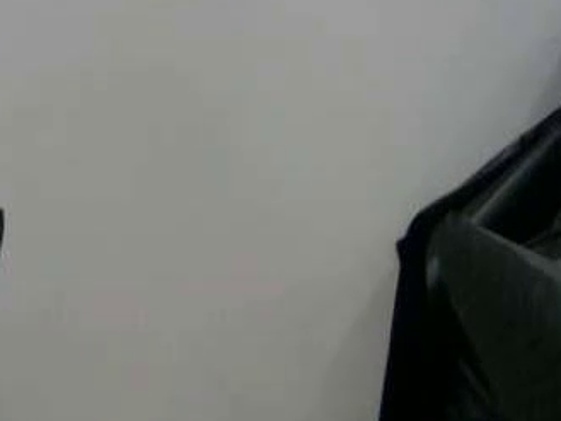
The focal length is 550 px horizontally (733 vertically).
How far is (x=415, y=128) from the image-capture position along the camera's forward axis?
488mm

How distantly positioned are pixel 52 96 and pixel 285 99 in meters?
0.197

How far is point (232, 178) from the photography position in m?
0.472

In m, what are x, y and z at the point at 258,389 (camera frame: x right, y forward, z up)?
(-0.021, 0.500, -0.121)

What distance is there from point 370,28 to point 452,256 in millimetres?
369

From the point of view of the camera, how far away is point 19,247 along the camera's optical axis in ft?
1.485

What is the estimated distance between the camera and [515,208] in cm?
46.9

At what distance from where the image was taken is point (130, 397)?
485 mm

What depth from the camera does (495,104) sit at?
494mm

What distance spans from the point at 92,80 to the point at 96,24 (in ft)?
0.114

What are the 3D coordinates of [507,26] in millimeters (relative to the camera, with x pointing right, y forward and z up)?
(178, 487, 111)

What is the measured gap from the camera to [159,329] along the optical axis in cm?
48.0

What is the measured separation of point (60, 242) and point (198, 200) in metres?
0.125

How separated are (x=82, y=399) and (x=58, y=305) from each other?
0.230 ft

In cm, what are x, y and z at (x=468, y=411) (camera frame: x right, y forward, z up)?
(15.1, 48.7, -12.4)

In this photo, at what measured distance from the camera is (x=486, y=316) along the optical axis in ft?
0.366

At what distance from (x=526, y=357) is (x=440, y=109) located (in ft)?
1.331

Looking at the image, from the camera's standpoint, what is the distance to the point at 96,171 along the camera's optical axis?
455mm
